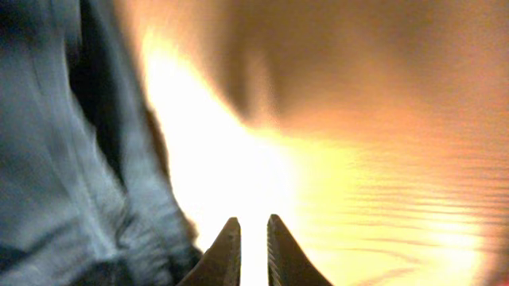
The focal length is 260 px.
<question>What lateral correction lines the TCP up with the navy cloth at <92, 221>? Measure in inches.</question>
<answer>Left 4 in.</answer>
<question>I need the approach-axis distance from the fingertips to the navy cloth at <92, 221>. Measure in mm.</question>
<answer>~43 mm.</answer>
